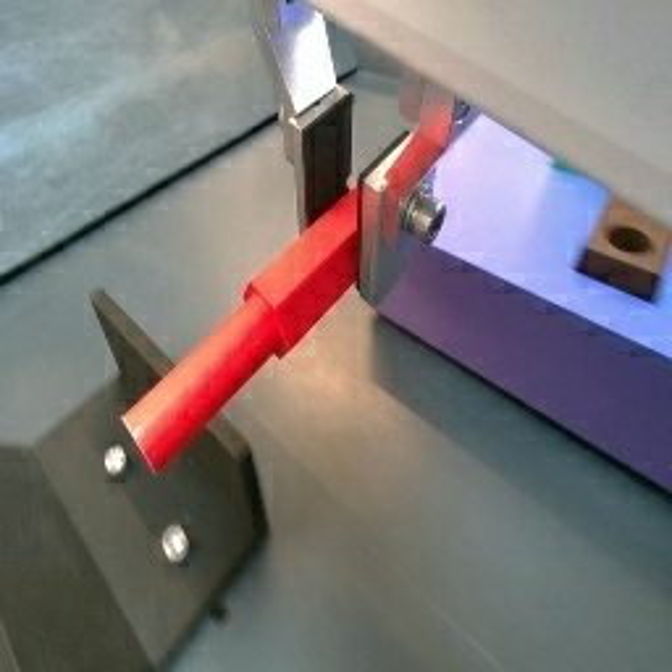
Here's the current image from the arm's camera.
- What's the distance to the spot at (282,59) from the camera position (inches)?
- 5.0 inches
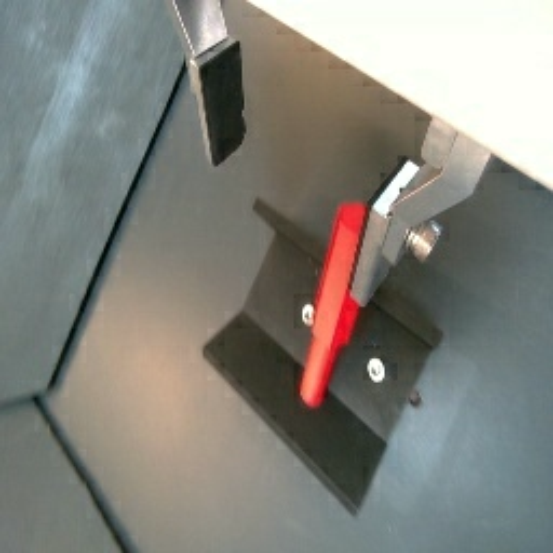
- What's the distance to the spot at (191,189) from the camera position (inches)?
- 11.5 inches
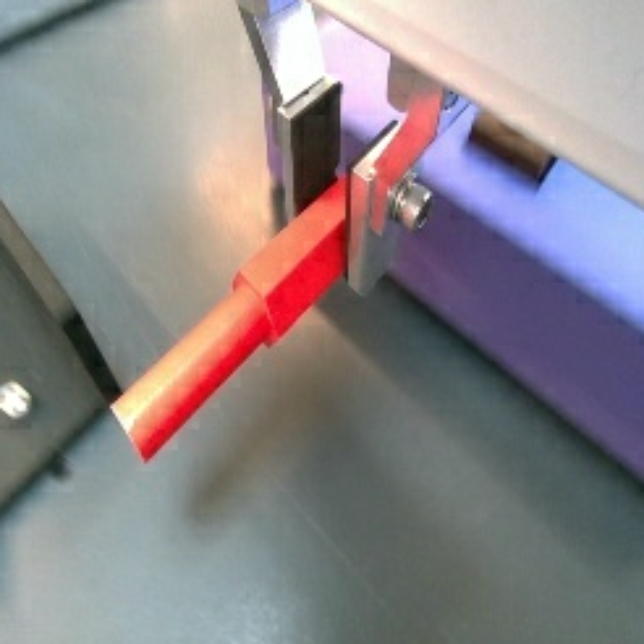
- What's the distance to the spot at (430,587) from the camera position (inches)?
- 5.7 inches
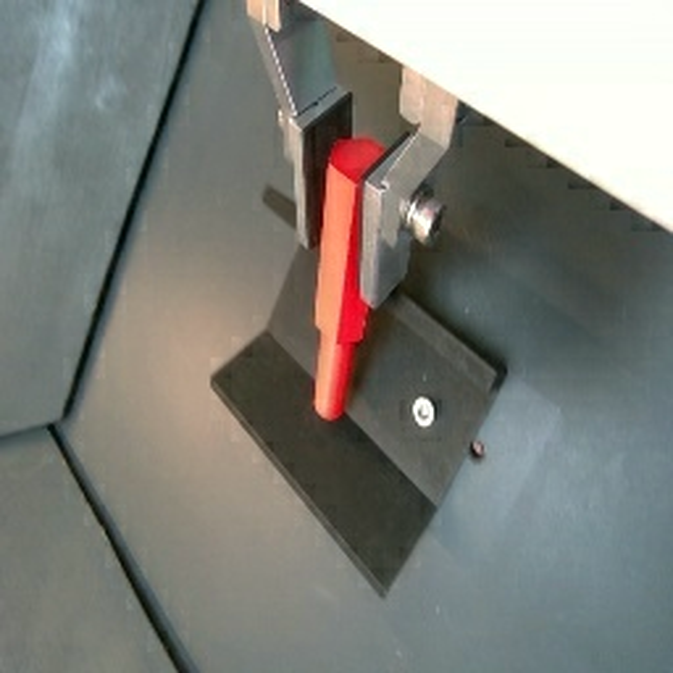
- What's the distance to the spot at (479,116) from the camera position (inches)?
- 7.7 inches
